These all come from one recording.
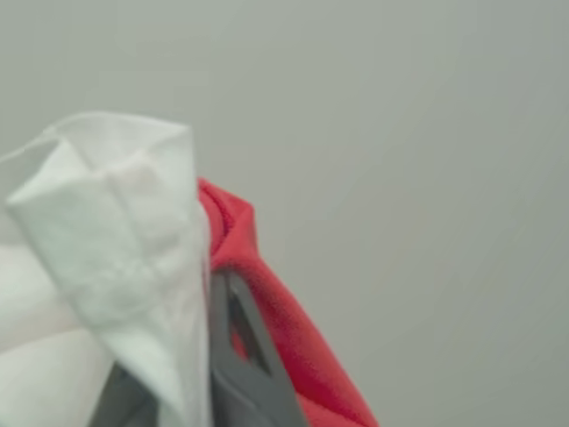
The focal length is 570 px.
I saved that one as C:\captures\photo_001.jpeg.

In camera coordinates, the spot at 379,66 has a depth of 48 cm.
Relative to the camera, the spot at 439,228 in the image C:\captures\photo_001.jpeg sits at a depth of 50 cm.
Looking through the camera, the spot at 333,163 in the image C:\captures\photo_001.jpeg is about 50 cm away.
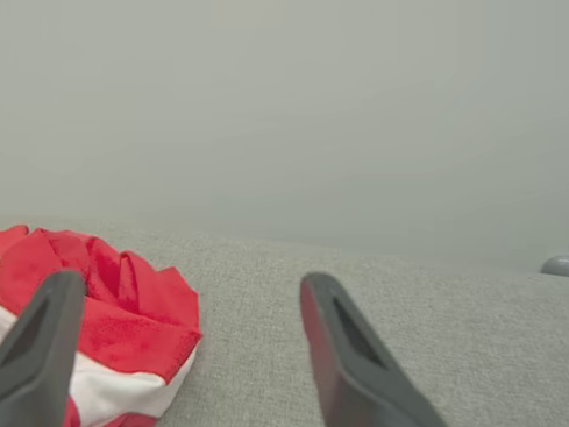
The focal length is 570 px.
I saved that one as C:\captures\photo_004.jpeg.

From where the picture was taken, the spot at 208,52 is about 64 cm away.
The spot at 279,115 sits 66 cm from the camera.
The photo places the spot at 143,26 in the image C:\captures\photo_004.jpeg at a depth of 63 cm.
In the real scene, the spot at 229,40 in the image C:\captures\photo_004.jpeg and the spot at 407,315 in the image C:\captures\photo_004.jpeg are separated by 41 cm, point to point.
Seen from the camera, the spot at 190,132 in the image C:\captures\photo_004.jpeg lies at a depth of 68 cm.
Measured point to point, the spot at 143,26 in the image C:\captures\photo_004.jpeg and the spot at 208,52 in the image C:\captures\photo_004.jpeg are 8 cm apart.
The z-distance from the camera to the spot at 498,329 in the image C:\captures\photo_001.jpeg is 50 cm.
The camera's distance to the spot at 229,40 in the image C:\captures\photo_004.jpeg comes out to 63 cm.
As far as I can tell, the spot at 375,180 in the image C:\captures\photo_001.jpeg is 50 cm from the camera.
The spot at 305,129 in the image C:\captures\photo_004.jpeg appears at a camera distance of 66 cm.
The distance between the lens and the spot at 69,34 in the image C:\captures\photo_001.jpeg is 51 cm.
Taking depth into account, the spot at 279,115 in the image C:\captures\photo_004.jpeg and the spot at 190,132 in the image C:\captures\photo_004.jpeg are 11 cm apart.
